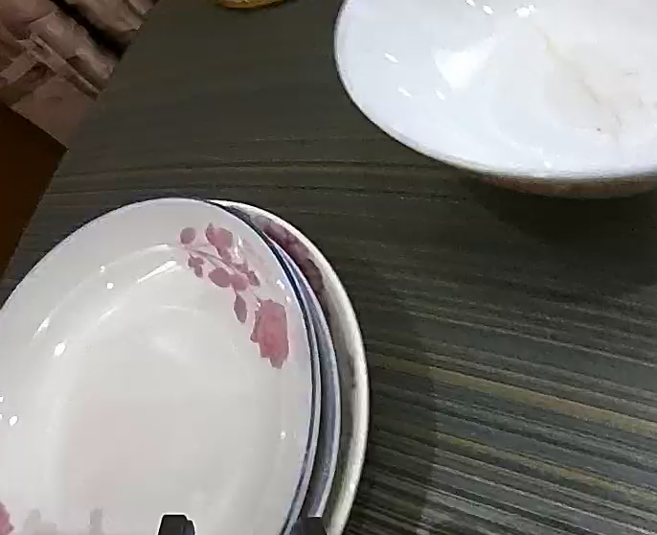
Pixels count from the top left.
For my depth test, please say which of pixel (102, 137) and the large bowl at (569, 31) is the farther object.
That's pixel (102, 137).
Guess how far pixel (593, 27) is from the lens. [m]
Roughly 0.193 m.
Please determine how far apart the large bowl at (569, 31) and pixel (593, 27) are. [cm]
1.0 cm or so.
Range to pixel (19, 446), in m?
Pixel (19, 446) sits about 0.212 m away.
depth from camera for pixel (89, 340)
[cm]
Maybe 22.8 cm.
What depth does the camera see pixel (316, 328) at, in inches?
I'd say 6.3 in.
